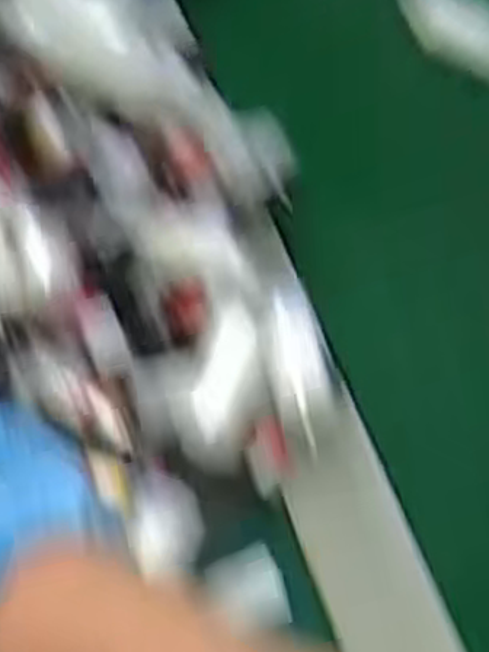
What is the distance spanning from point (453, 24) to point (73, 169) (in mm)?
241

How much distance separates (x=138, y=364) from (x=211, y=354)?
0.027 metres

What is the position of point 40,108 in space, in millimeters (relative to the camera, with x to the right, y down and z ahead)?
(-72, -75, 390)

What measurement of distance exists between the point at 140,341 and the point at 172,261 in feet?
0.109

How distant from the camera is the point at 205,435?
0.396m

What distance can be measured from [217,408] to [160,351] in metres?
0.032

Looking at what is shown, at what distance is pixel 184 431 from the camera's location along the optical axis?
0.396 metres

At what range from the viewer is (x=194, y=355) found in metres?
0.402

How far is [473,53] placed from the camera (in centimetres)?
55.6

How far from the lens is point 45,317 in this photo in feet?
1.275

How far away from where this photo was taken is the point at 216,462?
0.396 metres

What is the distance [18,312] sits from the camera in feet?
1.269

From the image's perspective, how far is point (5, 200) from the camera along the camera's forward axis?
1.266 ft

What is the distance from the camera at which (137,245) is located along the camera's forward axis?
0.396 meters

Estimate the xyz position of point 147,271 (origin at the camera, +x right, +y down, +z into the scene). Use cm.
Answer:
(-3.5, -1.9, 39.8)

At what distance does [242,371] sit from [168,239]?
0.054m

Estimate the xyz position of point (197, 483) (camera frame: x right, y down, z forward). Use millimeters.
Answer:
(-17, 57, 395)
